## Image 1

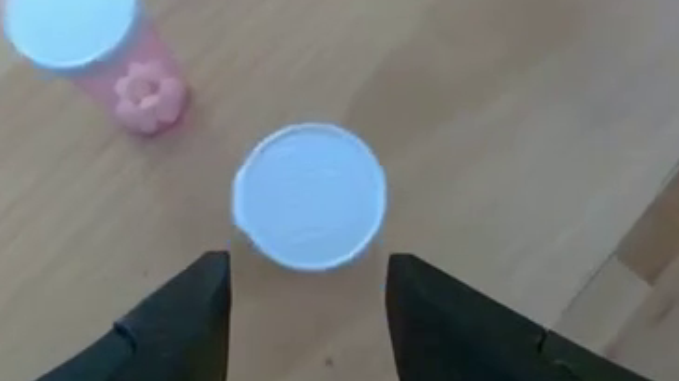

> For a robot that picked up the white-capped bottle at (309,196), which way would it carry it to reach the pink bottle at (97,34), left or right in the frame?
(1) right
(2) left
2
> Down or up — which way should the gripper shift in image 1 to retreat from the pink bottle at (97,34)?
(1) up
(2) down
2
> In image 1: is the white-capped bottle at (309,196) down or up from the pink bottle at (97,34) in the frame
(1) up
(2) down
2
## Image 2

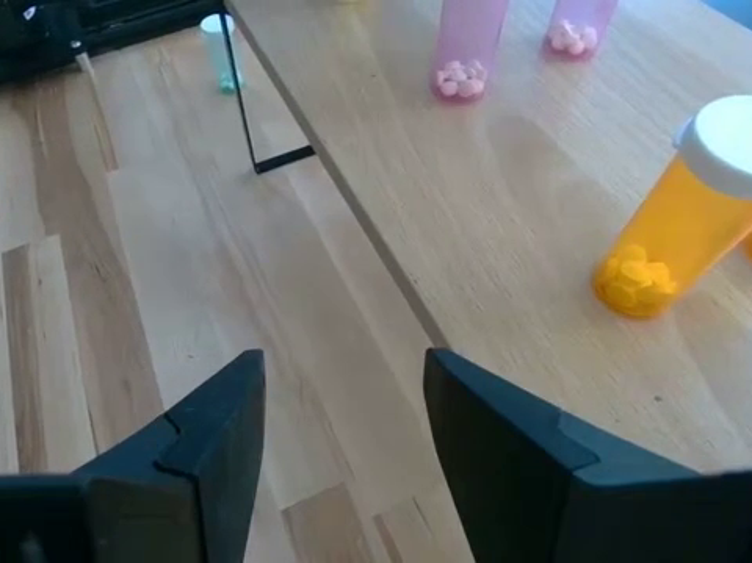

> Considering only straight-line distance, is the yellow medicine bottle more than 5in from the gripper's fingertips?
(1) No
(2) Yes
1
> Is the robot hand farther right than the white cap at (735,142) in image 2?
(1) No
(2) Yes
1
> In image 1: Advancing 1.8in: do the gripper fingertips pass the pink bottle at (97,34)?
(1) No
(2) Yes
2
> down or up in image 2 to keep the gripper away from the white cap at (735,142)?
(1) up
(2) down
2
